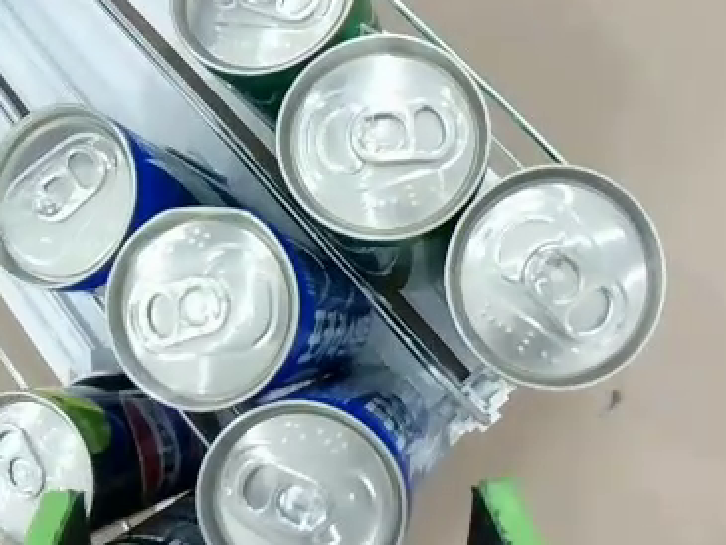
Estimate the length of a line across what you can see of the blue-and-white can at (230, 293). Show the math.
True size: about 4.8 cm
Opposite edges: (200, 208), (264, 390)
Apparent size = sqrt((264 - 200)^2 + (390 - 208)^2) = 193 px
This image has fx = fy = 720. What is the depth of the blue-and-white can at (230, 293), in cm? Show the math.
Distance = focal length * true size / apparent size = 720 * 4.8 / 193 = 17.9 cm
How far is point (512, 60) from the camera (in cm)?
29.8
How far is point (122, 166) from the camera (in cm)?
18.6
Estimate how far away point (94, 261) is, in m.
0.186
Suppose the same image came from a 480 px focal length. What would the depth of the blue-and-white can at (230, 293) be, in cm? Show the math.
Distance = focal length * true size / apparent size = 480 * 4.8 / 193 = 11.9 cm
